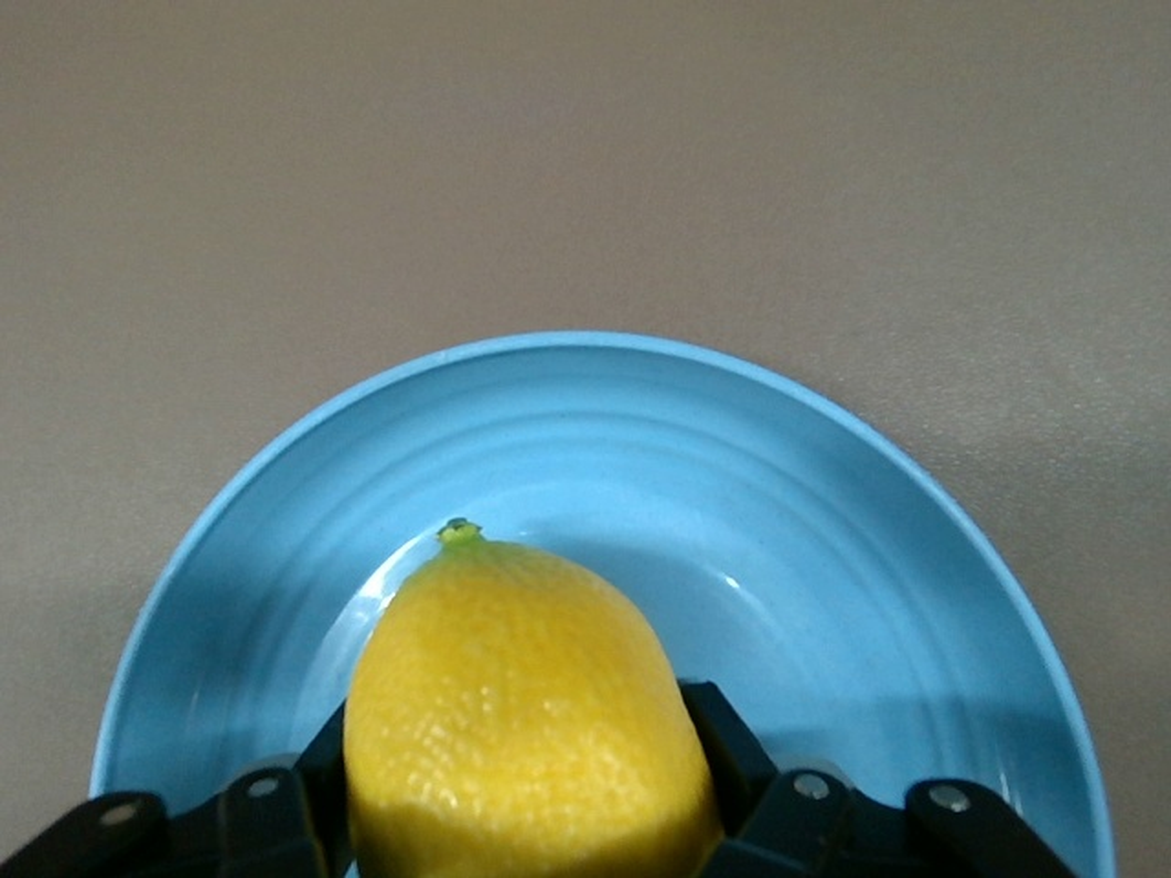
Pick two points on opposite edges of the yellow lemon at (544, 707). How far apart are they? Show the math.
Actual size ≈ 5.5 cm
Opposite edges: (346, 707), (685, 707)
Size in the image = 685 - 346 = 339 px
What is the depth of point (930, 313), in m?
0.16
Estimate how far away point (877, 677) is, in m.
0.14
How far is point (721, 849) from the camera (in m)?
0.09
